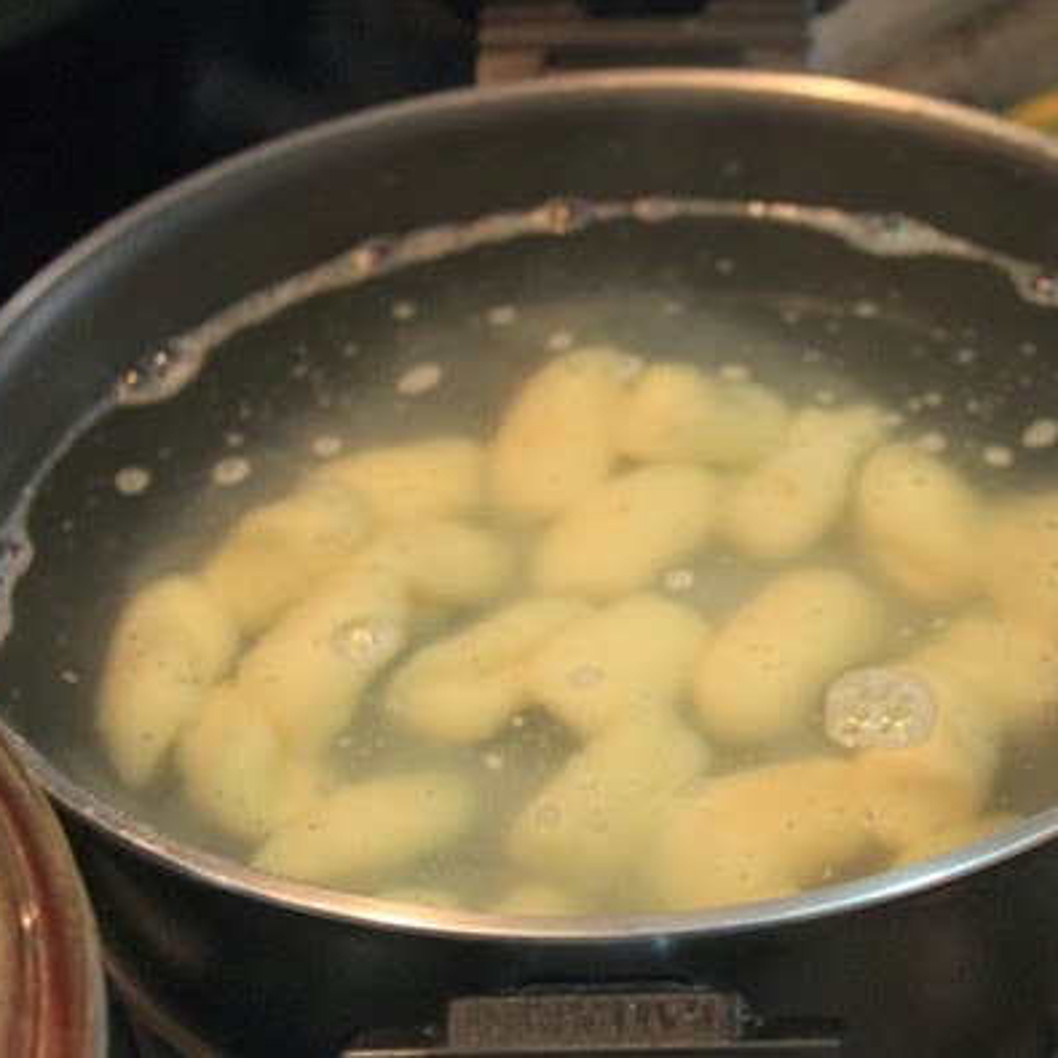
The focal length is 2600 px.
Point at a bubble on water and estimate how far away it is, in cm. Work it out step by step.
Location: (879, 708)
Edges: (823, 711), (933, 708)
Apparent size = √((933 - 823)² + (711 - 708)²) = 110 px
Real size ≈ 1.7 cm
Depth = focal length × real size / apparent size = 2600 × 1.7 / 110 = 40.2 cm
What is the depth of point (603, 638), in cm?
41.4
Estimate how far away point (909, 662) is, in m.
0.412
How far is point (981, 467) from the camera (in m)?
0.451
